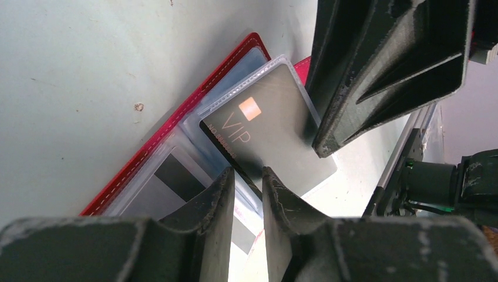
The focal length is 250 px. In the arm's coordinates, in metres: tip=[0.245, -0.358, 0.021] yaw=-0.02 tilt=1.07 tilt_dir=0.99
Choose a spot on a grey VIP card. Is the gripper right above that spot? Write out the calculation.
Grey VIP card: pixel (260, 128)
Where the gripper would land: (247, 172)
Gap right in the image ~ -0.002 m
Gap up in the image ~ 0.025 m
Image right, in the arm's axes = (cos(yaw), sin(yaw)) = (cos(-0.02), sin(-0.02)) = (1.000, -0.020)
Image up, in the arm's axes = (-sin(yaw), cos(yaw)) = (0.020, 1.000)
Move = gap right * image right + gap up * image up = -0.002 * (1.000, -0.020) + 0.025 * (0.020, 1.000) = (-0.002, 0.025) m
New position = tip + move = (0.245, -0.358) + (-0.002, 0.025) = (0.243, -0.333) m
Distance to move = sqrt((-0.002)**2 + 0.025**2) = 0.025 m
Lined up (within 0.02 m)? 0.025 >= 0.02, so no
